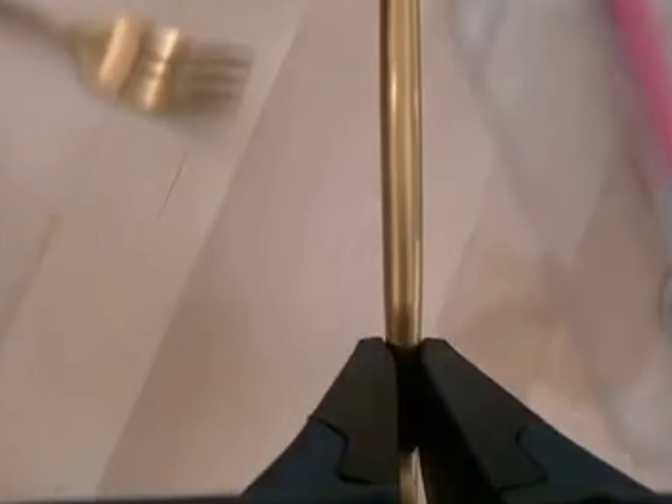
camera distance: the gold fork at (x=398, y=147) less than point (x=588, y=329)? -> yes
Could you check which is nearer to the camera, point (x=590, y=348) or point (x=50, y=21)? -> point (x=50, y=21)
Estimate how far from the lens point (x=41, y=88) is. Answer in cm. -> about 21.2 centimetres
